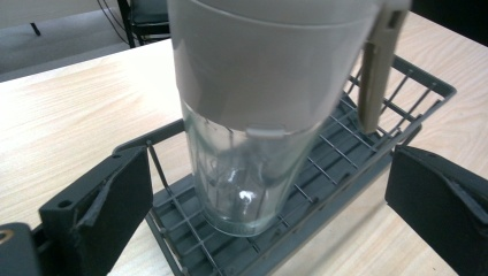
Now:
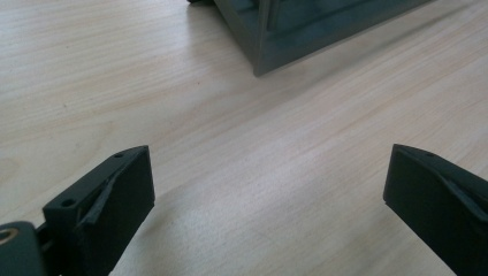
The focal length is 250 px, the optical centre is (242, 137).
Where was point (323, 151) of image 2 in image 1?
out of view
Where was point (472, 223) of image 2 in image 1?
on the gripper
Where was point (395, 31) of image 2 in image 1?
[338, 231]
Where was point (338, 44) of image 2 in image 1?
[286, 260]
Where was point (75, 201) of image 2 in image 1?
on the gripper
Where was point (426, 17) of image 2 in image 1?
[367, 206]
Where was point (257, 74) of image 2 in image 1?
out of view
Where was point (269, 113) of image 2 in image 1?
out of view
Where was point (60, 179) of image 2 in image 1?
out of view
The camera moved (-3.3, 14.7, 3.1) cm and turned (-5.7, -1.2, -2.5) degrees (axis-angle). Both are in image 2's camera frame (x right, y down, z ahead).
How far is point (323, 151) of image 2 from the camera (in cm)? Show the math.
Match in image 1: out of view, so can't triangulate
Depth ≈ 13.0 cm
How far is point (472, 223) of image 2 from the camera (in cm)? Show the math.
Match in image 1: it moves with the camera, so can't triangulate
Depth ≈ 5.7 cm
